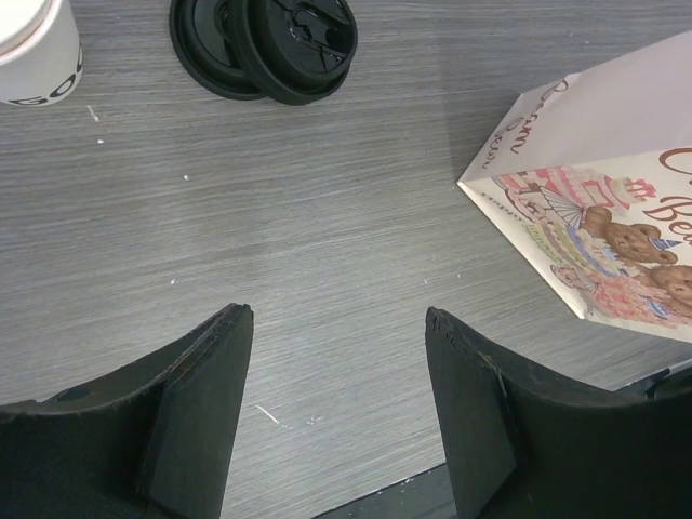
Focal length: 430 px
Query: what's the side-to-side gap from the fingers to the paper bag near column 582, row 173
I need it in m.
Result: 0.151 m right
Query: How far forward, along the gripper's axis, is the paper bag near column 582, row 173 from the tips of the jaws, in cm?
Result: 12.7 cm
